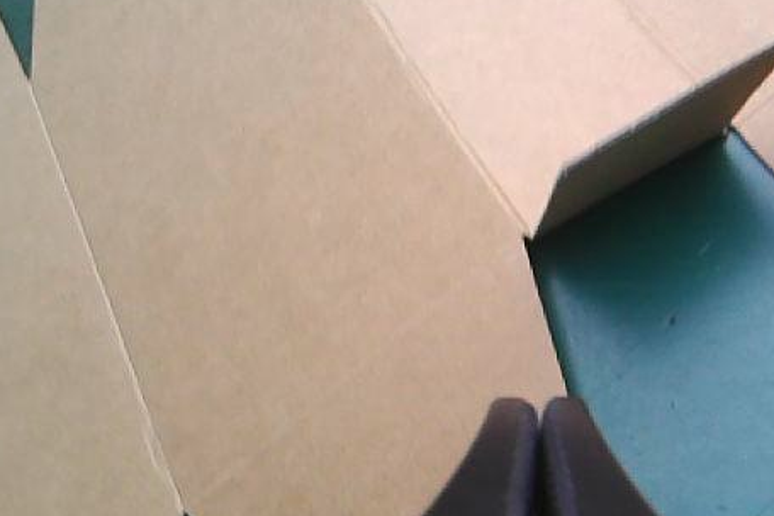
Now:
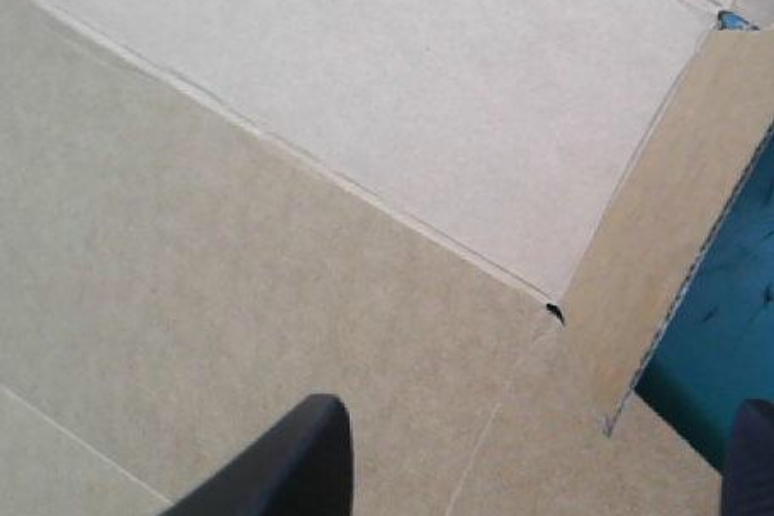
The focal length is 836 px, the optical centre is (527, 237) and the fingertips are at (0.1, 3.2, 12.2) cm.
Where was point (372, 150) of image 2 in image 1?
[469, 97]
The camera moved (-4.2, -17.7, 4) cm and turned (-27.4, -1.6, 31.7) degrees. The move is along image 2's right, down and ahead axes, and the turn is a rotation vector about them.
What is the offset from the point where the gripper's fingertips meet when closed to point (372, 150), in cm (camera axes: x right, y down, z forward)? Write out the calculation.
In image 1: (469, 97)
Lens distortion: small
Corrected for the turn = (469, 97) rotated by (27.4, 1.6, -31.7) degrees = (279, -302)
Parallax in y = -302 - 150 = -452 px
Pixels from centre = -302 - 237 = -539 px
Depth = (focal length · move down - pixels from centre · move ahead) / parallax = (836 · (-17.7) - (-539) · 4) / (-452) = (-14797.2 - (-2156)) / (-452) = -12641.2 / (-452) = 28.0 cm
Right of the camera = (x - centre x) · depth / focal length = (372 - 527) · 28.0 / 836 = -5.2 cm
Down from the camera = (y - centre y) · depth / focal length = (150 - 237) · 28.0 / 836 = -2.9 cm
Offset = (right, down, depth) - fingertips = (-5.2, -2.9, 28.0) - (0.1, 3.2, 12.2) = (-5.3, -6.1, 15.8) cm
Between the fingers? no
